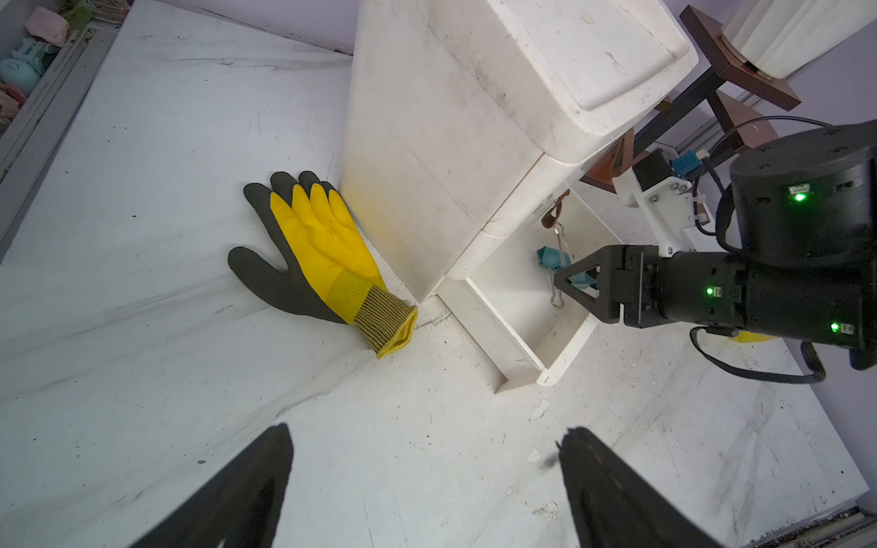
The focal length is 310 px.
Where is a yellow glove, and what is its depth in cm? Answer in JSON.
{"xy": [339, 269], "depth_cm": 31.9}
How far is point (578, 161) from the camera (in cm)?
18.1
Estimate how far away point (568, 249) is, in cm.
46.9
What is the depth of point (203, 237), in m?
0.32
